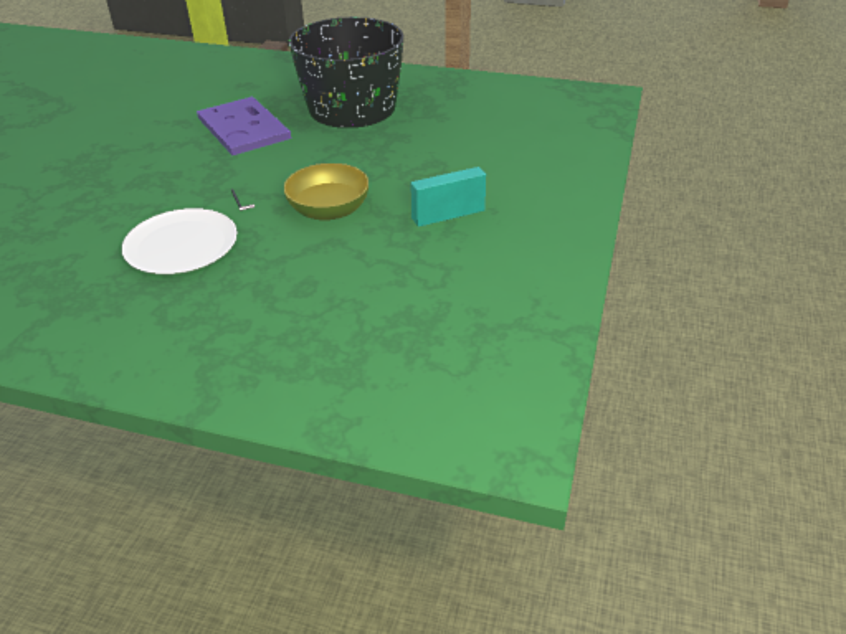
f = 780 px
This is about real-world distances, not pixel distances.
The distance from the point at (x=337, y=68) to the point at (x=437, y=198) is 11.0 in.
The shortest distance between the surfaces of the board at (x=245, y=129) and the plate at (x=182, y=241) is 6.0 in.
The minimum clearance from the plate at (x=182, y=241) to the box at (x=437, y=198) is 8.3 in.
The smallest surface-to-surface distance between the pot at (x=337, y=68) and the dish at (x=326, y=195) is 5.6 in.
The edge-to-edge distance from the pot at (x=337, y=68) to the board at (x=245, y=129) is 2.0 in.
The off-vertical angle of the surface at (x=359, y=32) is 7 degrees.
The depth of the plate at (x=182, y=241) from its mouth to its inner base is 0.3 in.
